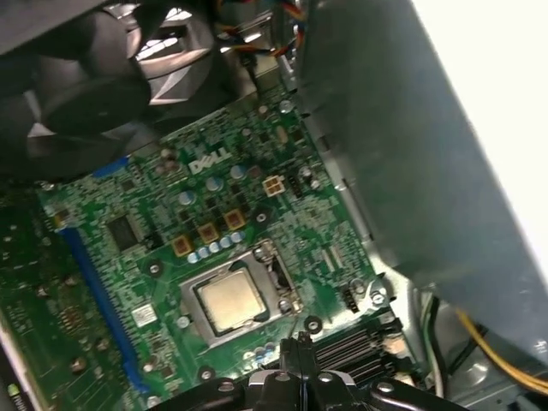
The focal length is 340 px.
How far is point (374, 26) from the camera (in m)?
0.090
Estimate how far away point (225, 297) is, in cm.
21.0
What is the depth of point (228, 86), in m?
0.144
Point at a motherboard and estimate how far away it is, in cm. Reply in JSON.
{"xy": [210, 246], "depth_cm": 20.7}
